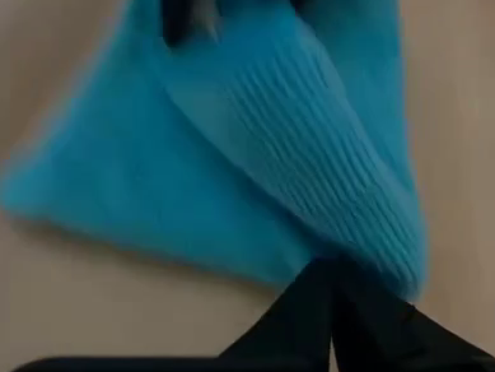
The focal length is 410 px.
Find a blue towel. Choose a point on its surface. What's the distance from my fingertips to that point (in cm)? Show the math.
Where the fingertips would meet: at (336, 281), depth: about 11.0 cm
Blue towel: at (378, 250), depth: about 10.5 cm
Forward = object depth - fingertip depth = 10.5 - 11.0 = -0.5 cm
Right of the fingertips: about 1.0 cm
Down from the fingertips: about -0.9 cm
Distance = sqrt(forward^2 + right^2 + down^2) = sqrt((-0.5)^2 + 1.0^2 + (-0.9)^2) = 1.4 cm
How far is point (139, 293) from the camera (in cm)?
10.9
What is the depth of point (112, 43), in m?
0.144
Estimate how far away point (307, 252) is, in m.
0.114
